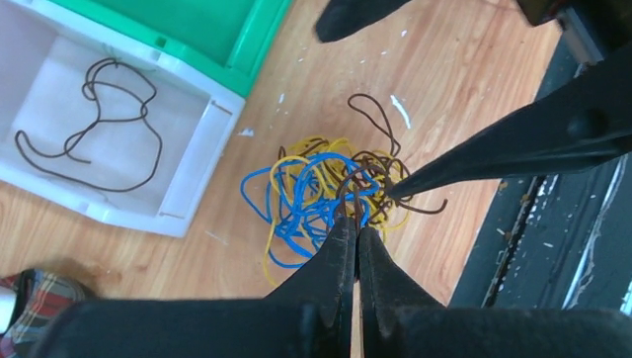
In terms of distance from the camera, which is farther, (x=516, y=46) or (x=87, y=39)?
(x=516, y=46)

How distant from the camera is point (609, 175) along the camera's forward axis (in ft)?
1.240

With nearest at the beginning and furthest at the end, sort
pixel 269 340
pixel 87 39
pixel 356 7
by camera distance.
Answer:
1. pixel 269 340
2. pixel 356 7
3. pixel 87 39

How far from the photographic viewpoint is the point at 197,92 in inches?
13.59

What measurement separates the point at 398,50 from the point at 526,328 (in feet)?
1.236

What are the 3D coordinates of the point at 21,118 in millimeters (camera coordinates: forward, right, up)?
(373, -241, 50)

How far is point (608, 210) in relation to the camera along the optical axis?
375 mm

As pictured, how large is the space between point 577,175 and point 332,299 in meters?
0.387

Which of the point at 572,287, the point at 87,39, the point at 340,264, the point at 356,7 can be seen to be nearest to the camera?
the point at 340,264

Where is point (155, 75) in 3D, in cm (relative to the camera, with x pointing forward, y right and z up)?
(37.2, -13.4, 8.7)

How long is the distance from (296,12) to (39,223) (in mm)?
280

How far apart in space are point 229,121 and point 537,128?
0.883 feet

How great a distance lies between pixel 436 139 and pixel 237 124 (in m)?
0.178

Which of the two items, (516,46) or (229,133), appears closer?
(229,133)

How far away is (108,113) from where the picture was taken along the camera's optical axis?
0.375 metres

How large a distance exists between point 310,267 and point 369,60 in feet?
1.019

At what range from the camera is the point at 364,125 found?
37.9cm

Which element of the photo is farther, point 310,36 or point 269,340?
point 310,36

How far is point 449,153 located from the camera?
0.442 feet

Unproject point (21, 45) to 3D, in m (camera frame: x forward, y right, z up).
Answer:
(0.344, -0.223, 0.101)

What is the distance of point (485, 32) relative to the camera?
0.383m

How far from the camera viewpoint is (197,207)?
34.7 cm

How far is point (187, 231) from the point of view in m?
0.375
